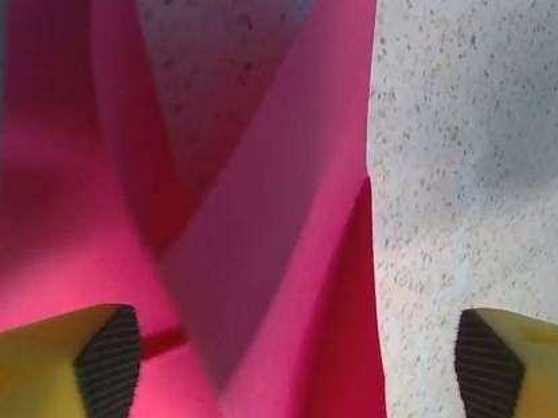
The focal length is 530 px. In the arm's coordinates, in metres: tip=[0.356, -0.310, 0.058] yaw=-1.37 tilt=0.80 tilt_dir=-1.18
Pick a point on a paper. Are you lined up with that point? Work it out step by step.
Paper: at (250, 286)
Spot straight below the gripper: (167, 243)
Error right in the image ≈ 0.022 m
Error up in the image ≈ -0.022 m
Image right, in the arm's axes = (cos(yaw), sin(yaw)) = (cos(-1.37), sin(-1.37)) = (0.199, -0.980)
Image up, in the arm's axes = (-sin(yaw), cos(yaw)) = (0.980, 0.199)
Move = error right · image right + error up · image up = 0.022 · (0.199, -0.980) + (-0.022) · (0.980, 0.199) = (-0.017, -0.026) m
Target = tip + move = (0.356, -0.310) + (-0.017, -0.026) = (0.339, -0.336) m
Distance to move = √((-0.017)² + (-0.026)²) = 0.031 m
Lined up (within 0.02 m)? 0.031 ≥ 0.02, so no
